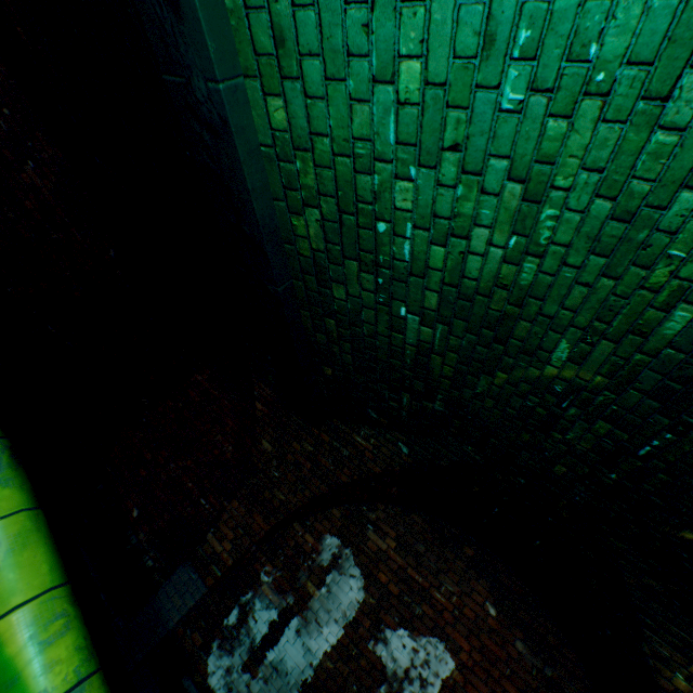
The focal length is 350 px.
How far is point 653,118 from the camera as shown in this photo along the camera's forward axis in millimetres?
1101

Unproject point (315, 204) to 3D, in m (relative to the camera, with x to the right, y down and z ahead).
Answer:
(-0.18, -0.84, 2.05)

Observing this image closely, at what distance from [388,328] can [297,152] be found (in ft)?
4.16

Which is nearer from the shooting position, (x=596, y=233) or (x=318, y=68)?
(x=596, y=233)

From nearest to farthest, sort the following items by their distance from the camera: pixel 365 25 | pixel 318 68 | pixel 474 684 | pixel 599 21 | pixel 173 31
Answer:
pixel 599 21
pixel 365 25
pixel 318 68
pixel 173 31
pixel 474 684

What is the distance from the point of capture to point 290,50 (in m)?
1.53

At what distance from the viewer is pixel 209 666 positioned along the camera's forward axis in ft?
12.4

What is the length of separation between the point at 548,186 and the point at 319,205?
118 centimetres

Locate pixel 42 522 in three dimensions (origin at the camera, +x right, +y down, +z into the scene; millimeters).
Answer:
(-1810, 1048, 2064)

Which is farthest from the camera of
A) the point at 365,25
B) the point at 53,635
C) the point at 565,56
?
the point at 53,635

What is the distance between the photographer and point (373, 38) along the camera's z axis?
4.45ft

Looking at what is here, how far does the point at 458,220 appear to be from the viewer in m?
1.70

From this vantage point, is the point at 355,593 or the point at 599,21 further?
the point at 355,593

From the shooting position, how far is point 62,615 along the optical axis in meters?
1.82

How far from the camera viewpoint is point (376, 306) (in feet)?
7.98

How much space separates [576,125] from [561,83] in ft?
0.48

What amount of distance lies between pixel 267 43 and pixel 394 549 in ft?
16.2

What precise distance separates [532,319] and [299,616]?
4208 millimetres

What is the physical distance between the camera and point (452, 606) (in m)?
3.96

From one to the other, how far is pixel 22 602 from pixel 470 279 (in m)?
2.86

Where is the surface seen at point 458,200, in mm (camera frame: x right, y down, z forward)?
(527, -685, 1630)

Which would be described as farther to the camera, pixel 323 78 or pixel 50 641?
pixel 50 641

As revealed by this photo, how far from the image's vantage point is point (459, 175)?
155 cm
